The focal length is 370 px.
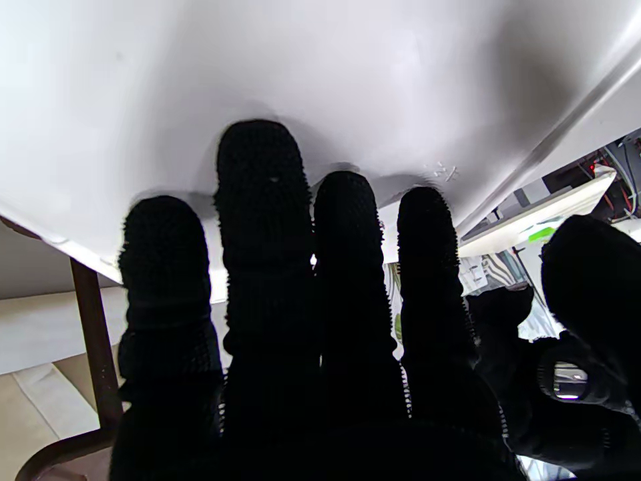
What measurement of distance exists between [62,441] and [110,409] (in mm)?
35

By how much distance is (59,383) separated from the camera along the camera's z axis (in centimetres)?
38.6

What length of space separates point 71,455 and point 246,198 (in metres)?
0.236

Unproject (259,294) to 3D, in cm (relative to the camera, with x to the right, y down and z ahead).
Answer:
(-1.3, 1.1, 7.8)

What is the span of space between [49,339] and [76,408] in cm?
8.1

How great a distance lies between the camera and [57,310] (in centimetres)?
42.2

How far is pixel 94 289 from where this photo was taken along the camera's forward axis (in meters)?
0.275

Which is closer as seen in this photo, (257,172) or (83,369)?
(257,172)

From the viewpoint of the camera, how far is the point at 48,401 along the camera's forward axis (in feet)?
1.219

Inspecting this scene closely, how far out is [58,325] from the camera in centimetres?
41.6

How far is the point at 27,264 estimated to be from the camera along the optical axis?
1.134ft

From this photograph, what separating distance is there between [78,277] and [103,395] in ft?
0.283

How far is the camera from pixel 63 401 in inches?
14.92

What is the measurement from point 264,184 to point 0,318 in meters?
0.451

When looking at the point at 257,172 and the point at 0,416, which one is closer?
the point at 257,172

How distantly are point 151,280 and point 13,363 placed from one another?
1.333 feet

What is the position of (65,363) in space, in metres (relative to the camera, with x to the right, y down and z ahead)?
(-0.272, 0.131, 0.400)

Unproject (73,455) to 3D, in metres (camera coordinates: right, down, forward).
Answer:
(-0.146, 0.127, 0.220)

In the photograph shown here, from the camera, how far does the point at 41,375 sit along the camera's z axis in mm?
380

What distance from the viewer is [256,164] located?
0.247 feet
